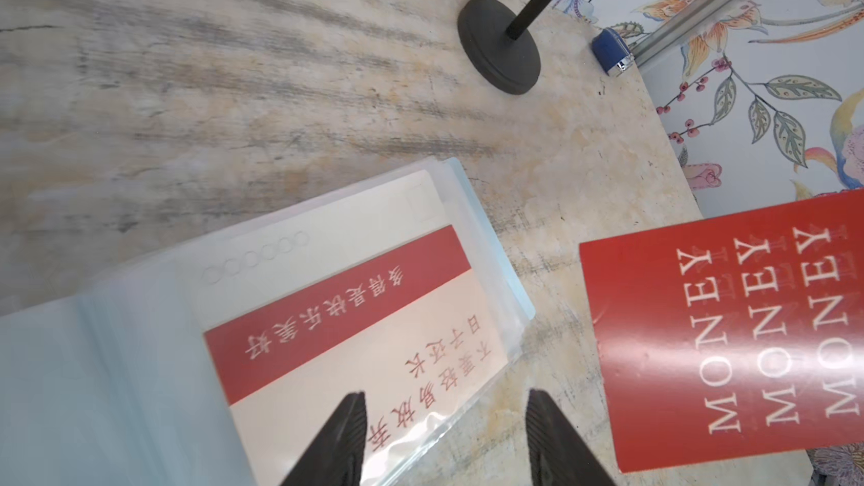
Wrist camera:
Q1. Work out how far the red strip at (431, 260) is from the camera's viewpoint. In metres, please. Round it.
A1. Approx. 0.21 meters.

Q2. The red strip at (431, 260) length, in metres? Round it.
A2. Approx. 0.14 meters.

